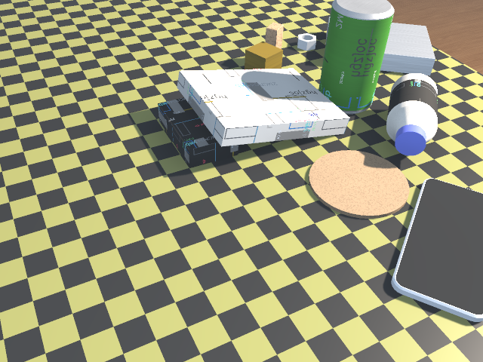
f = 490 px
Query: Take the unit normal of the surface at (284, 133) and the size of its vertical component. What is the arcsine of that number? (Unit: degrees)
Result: about 0 degrees
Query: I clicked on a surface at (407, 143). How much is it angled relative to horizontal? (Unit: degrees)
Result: about 90 degrees
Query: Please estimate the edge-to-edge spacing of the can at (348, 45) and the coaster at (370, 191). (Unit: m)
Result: about 0.072 meters
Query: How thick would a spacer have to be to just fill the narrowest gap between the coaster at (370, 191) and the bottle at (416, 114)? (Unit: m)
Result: about 0.014 meters
